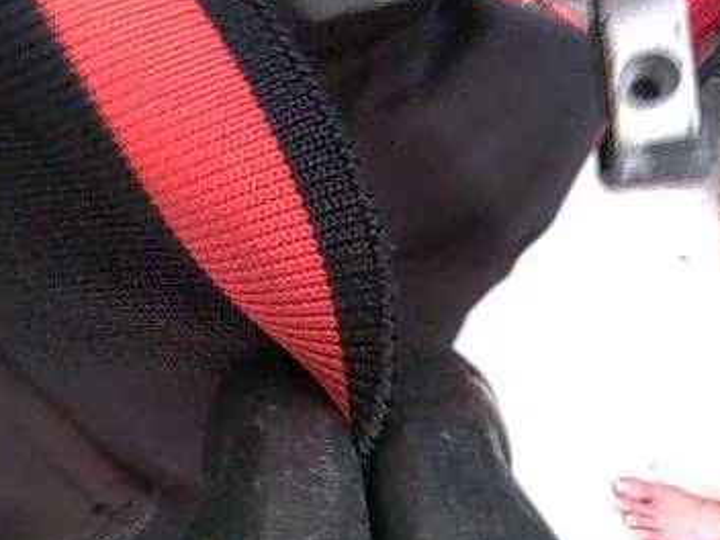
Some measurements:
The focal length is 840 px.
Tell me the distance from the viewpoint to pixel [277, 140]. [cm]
Around 7.2 cm.

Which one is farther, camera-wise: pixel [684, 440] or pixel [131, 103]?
Pixel [684, 440].

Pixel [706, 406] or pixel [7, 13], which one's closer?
Pixel [7, 13].

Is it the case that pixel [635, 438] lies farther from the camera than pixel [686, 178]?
Yep.

